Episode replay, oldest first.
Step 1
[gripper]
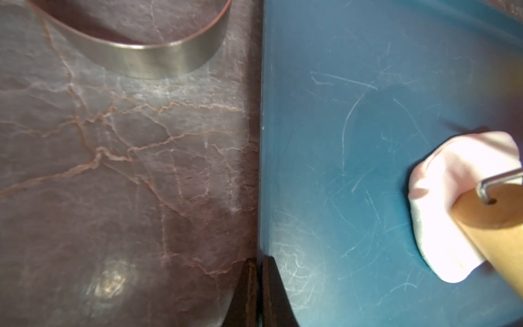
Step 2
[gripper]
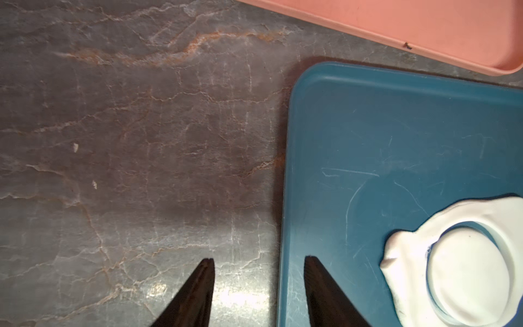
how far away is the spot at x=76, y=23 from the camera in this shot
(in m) 0.138 m.
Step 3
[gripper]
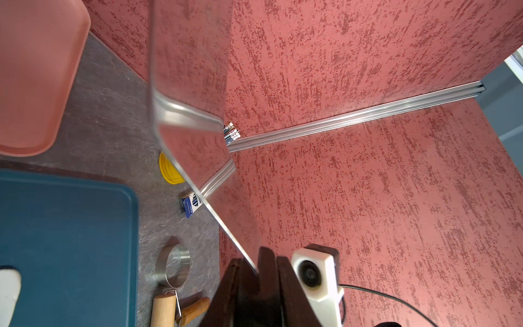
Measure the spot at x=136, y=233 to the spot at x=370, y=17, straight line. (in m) 0.599 m.
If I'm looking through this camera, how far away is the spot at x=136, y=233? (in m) 0.327 m.
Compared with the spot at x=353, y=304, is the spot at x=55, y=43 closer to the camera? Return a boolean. True
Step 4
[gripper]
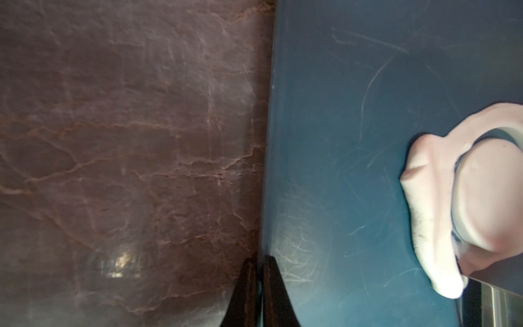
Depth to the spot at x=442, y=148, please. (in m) 0.113 m.
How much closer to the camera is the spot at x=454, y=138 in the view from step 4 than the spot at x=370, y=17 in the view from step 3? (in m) 0.260 m.
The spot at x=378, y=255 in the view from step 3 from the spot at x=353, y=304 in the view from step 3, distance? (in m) 0.156 m.
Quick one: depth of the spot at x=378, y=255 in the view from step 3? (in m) 0.558 m.
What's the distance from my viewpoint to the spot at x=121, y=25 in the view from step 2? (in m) 0.142 m.
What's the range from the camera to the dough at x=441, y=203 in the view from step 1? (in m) 0.122 m.
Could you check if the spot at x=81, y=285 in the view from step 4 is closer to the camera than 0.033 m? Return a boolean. False
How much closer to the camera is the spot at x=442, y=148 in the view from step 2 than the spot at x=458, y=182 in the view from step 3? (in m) 0.394 m.
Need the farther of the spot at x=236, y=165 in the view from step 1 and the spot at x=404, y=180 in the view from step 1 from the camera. The spot at x=404, y=180 in the view from step 1.
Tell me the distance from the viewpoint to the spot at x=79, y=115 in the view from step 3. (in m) 0.282 m.
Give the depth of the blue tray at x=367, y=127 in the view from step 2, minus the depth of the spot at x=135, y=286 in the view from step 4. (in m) 0.073 m.
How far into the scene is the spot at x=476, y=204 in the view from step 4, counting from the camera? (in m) 0.120 m.
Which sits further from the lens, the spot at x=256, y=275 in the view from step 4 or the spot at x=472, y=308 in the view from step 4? The spot at x=472, y=308 in the view from step 4.
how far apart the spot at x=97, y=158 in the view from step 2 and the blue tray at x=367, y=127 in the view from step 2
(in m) 0.217 m.
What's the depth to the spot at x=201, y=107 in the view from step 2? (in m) 0.147 m.
